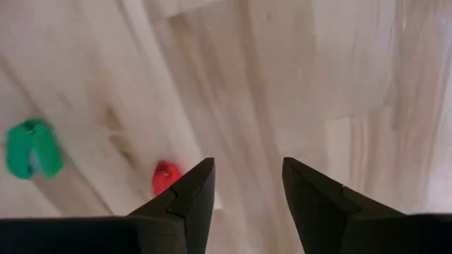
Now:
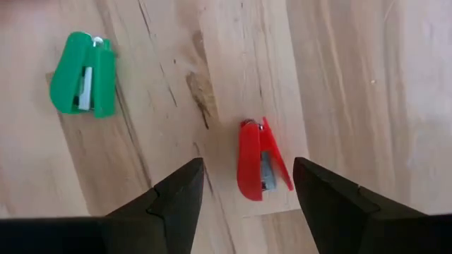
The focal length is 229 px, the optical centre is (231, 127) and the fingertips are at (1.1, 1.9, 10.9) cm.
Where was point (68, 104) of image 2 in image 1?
[24, 173]
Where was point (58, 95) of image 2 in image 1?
[16, 169]
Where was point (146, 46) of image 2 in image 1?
[73, 121]
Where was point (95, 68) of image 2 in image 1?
[36, 149]
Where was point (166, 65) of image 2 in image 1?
[92, 132]
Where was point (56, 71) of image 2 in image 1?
[9, 156]
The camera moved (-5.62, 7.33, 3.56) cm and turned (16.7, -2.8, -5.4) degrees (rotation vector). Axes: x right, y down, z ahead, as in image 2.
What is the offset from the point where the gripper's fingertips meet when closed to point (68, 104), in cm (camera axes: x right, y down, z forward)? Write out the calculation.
Match in image 1: (24, 173)
Lens distortion: small
Corrected for the turn = (24, 173) rotated by (-16.7, 2.8, 5.4) degrees = (19, 224)
Shift in y = 224 - 104 = 120 px
Pixels from centre = 224 - 127 = 97 px
Depth = (focal length * move down - pixels from centre * move ahead) / shift = (229 * 7.33 - 97 * 3.56) / 120 = (1678.57 - 345.32) / 120 = 1333.25 / 120 = 11.1 cm
Right of the camera = (x - centre x) * depth / focal length = (68 - 231) * 11.1 / 229 = -7.9 cm
Down from the camera = (y - centre y) * depth / focal length = (104 - 127) * 11.1 / 229 = -1.1 cm
Offset = (right, down, depth) - fingertips = (-7.9, -1.1, 11.1) - (1.1, 1.9, 10.9) = (-9.0, -3.0, 0.2) cm
Between the fingers? no
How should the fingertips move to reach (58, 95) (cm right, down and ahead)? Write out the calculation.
Match in image 1: (16, 169)
Lens distortion: small
Corrected for the turn = (16, 169) rotated by (-16.7, 2.8, 5.4) degrees = (13, 218)
Shift in y = 218 - 95 = 123 px
Pixels from centre = 218 - 127 = 91 px
Depth = (focal length * move down - pixels from centre * move ahead) / shift = (229 * 7.33 - 91 * 3.56) / 123 = (1678.57 - 323.96) / 123 = 1354.61 / 123 = 11.0 cm
Right of the camera = (x - centre x) * depth / focal length = (58 - 231) * 11.0 / 229 = -8.3 cm
Down from the camera = (y - centre y) * depth / focal length = (95 - 127) * 11.0 / 229 = -1.5 cm
Offset = (right, down, depth) - fingertips = (-8.3, -1.5, 11.0) - (1.1, 1.9, 10.9) = (-9.4, -3.4, 0.1) cm
Between the fingers? no
